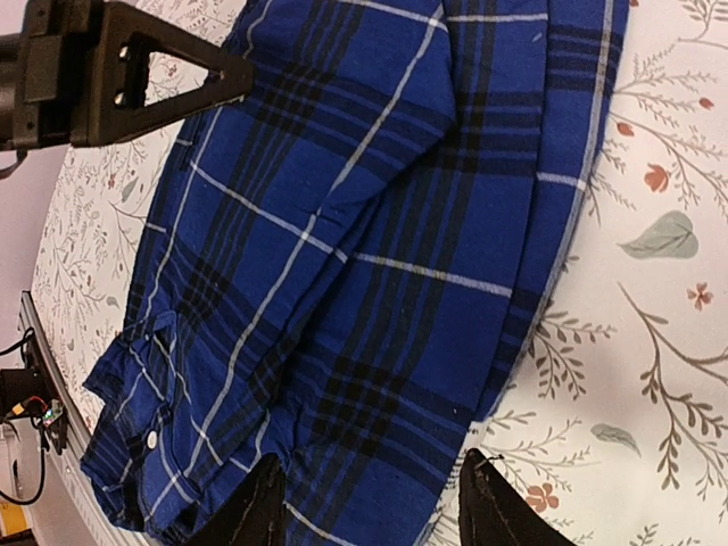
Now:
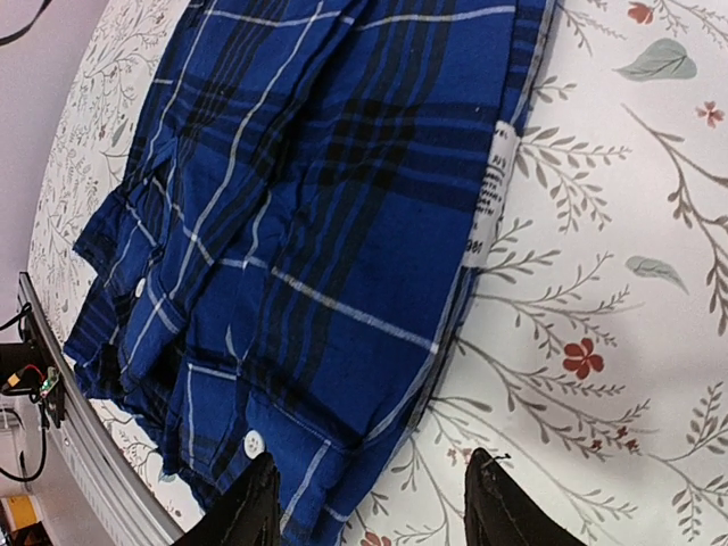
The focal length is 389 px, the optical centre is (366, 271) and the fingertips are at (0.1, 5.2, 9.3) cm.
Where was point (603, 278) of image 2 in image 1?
[569, 439]
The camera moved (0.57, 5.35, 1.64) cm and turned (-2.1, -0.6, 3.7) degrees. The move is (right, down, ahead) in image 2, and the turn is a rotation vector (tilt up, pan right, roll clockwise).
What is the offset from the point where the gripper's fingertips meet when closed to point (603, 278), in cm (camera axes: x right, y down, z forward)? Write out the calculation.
In image 1: (569, 439)
Lens distortion: too large to triangulate
Depth ≈ 11.3 cm
Right of the camera ≈ 7.9 cm
Down from the camera ≈ 0.2 cm
From the fingertips = (right, down, depth) - fingertips = (7.9, 0.2, 11.3) - (0.1, 5.2, 9.3) = (7.8, -5.0, 2.0) cm
Between the fingers? no
